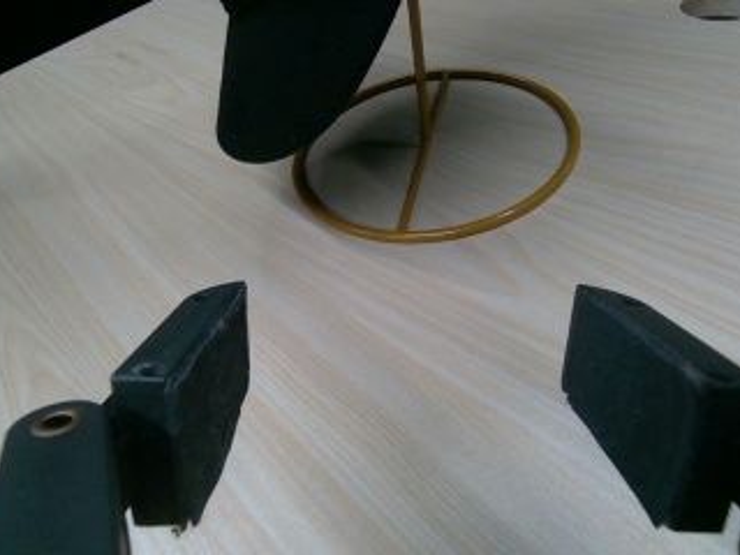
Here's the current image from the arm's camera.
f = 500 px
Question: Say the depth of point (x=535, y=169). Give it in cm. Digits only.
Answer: 25.8

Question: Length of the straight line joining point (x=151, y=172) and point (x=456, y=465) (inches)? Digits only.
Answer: 10.7

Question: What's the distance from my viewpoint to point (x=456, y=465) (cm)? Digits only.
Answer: 16.9

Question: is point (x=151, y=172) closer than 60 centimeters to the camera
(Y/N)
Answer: Y

